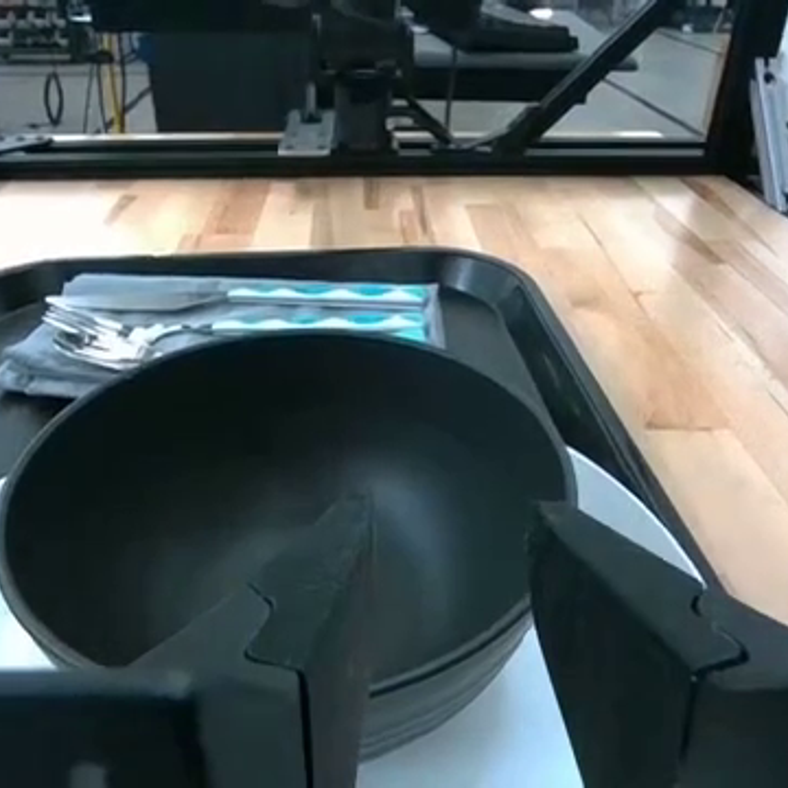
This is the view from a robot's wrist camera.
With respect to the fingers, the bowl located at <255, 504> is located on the left.
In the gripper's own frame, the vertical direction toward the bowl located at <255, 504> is down.
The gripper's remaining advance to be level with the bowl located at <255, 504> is 13.4 centimeters.
